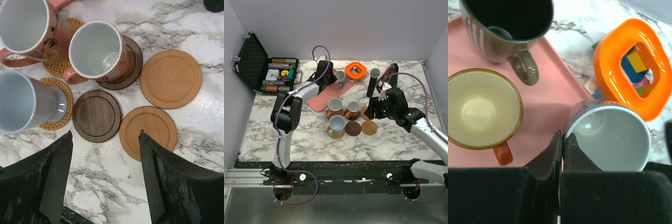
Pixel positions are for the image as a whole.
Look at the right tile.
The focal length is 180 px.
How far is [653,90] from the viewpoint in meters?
0.245

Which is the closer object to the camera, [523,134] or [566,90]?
[523,134]

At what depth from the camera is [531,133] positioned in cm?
22.1

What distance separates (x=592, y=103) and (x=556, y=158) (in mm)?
74

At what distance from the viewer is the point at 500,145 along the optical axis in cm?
15.6

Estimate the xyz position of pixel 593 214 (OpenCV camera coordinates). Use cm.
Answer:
(0.5, 1.7, 2.9)

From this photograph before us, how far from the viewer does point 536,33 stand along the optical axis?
0.543 ft

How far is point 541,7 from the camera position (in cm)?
15.6

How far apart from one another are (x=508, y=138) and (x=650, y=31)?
0.778 ft

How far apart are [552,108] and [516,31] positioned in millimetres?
97

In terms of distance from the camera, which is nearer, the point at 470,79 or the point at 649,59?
the point at 470,79

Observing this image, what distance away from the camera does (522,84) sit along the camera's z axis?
0.221 meters

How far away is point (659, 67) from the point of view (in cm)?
25.4

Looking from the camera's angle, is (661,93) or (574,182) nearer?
(574,182)

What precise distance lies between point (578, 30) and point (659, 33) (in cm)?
19.9

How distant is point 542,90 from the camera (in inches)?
9.09

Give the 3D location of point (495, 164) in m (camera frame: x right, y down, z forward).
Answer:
(-0.069, 0.057, 0.201)
